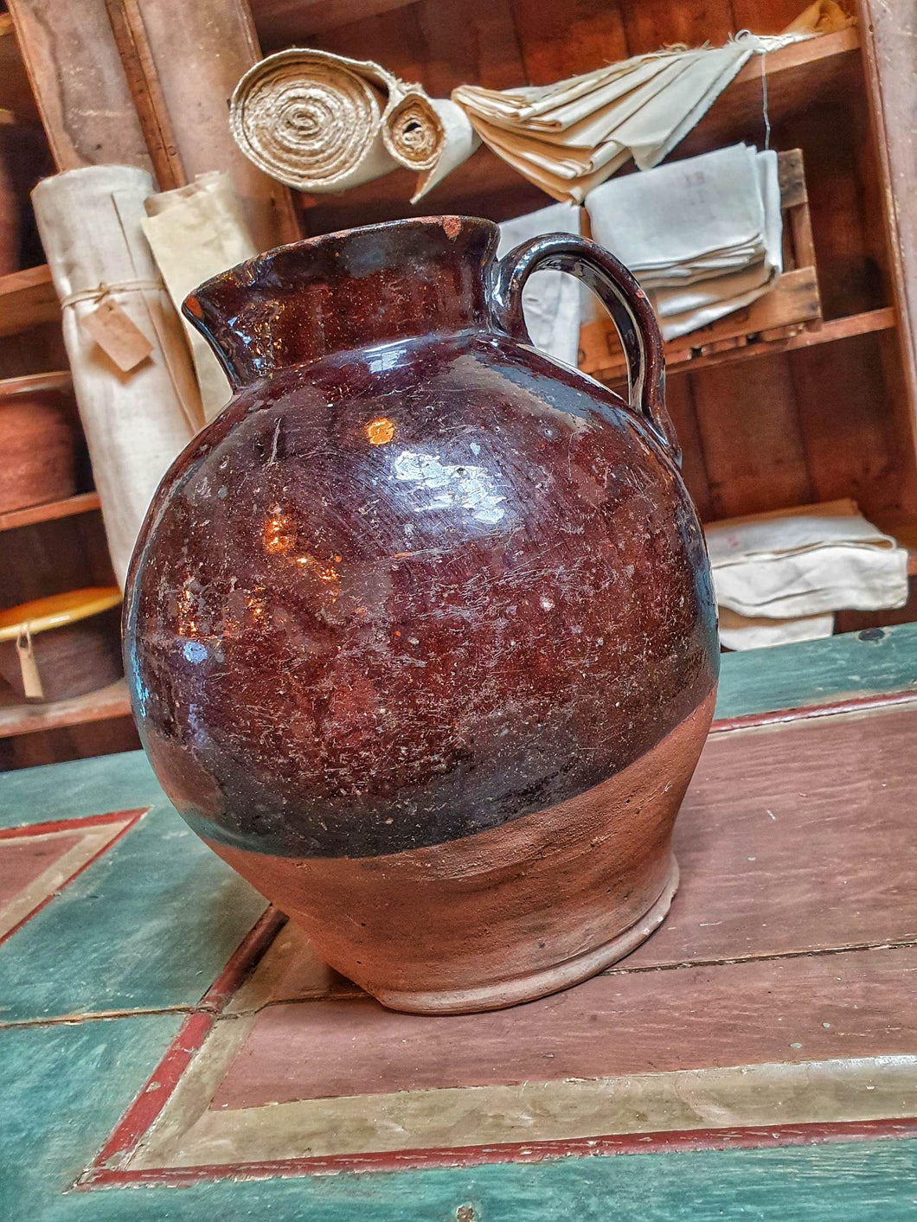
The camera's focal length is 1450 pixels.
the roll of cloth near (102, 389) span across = 0.14 meters.
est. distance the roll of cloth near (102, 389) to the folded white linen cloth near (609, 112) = 0.70 meters.
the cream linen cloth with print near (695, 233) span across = 0.21 meters.
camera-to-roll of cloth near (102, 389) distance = 1.82 meters.
